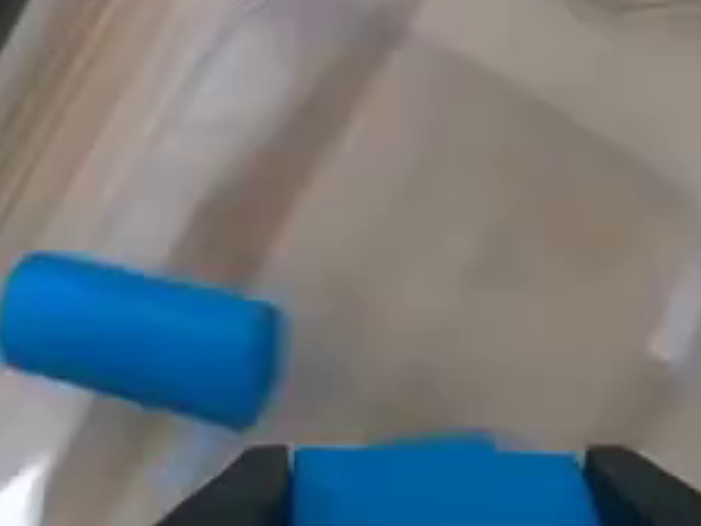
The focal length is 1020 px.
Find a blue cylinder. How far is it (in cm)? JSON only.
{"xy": [139, 339], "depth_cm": 23.5}
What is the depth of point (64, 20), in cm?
26.9
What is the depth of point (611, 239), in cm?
23.7
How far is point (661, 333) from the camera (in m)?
0.23
